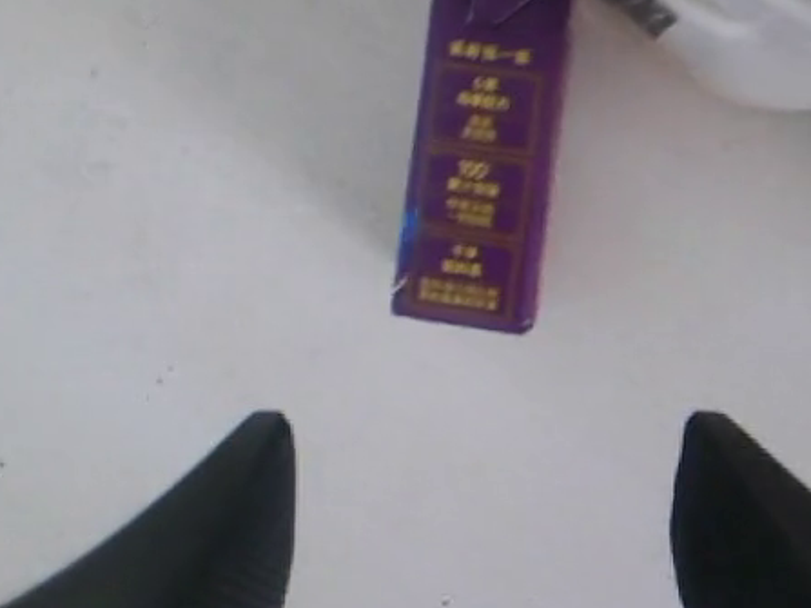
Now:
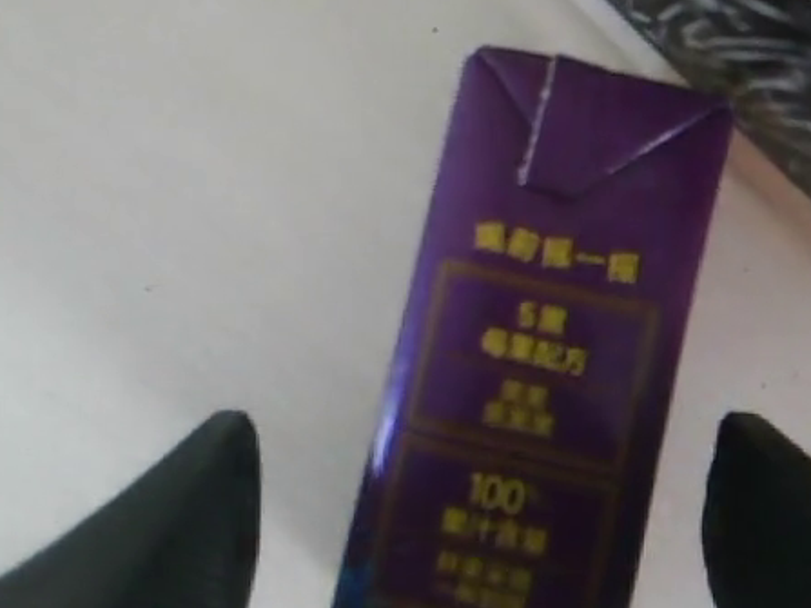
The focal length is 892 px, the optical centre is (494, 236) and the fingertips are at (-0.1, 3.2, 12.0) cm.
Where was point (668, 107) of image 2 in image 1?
out of view
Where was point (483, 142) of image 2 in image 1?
[449, 2]
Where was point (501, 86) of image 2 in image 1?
out of view
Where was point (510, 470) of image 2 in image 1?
[478, 158]
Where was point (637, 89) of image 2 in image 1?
out of view
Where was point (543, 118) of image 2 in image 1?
out of view
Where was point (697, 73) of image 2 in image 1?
out of view
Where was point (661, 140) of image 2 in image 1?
out of view
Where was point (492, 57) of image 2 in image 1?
out of view
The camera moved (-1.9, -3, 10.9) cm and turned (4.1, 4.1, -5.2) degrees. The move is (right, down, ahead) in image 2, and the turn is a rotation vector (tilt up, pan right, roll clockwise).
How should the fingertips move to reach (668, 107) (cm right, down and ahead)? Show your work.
Same point in image 1: out of view, so can't triangulate
Depth by eye ≈ 10.1 cm
Right of the camera = (x − centre x) × depth ÷ focal length = (668 − 494) × 10.1 ÷ 892 = 2.0 cm
Down from the camera = (y − centre y) × depth ÷ focal length = (107 − 236) × 10.1 ÷ 892 = -1.5 cm
From the fingertips = (right, down, depth) − fingertips = (2.0, -1.5, 10.1) − (-0.1, 3.2, 12.0) = (2.1, -4.7, -1.9) cm
Would the fingertips close on that exact spot? no
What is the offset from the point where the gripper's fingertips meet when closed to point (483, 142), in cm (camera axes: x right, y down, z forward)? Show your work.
Same point in image 1: (449, 2)
Lens distortion: small
Without the rotation = (449, 2) rotated by (-4.1, -4.1, 5.2) degrees = (404, 62)
Shift in y = 62 − 142 = -80 px
Pixels from centre = 62 − 236 = -174 px
Depth = (focal length × move down − pixels from centre × move ahead) ÷ shift = (892 × (-3) − (-174) × 10.9) ÷ (-80) = (-2676 − (-1896.6)) ÷ (-80) = -779.4 ÷ (-80) = 9.7 cm
Right of the camera = (x − centre x) × depth ÷ focal length = (483 − 494) × 9.7 ÷ 892 = -0.1 cm
Down from the camera = (y − centre y) × depth ÷ focal length = (142 − 236) × 9.7 ÷ 892 = -1.0 cm
From the fingertips = (right, down, depth) − fingertips = (-0.1, -1.0, 9.7) − (-0.1, 3.2, 12.0) = (0.0, -4.2, -2.3) cm
Would the fingertips close on that exact spot? no
